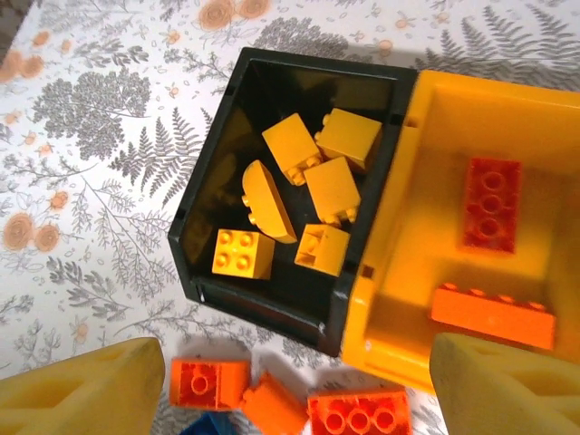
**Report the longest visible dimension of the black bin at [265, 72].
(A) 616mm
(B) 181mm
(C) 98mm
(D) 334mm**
(B) 181mm

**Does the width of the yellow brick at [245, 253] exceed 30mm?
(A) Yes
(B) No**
(A) Yes

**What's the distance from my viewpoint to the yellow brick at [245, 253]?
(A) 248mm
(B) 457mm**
(A) 248mm

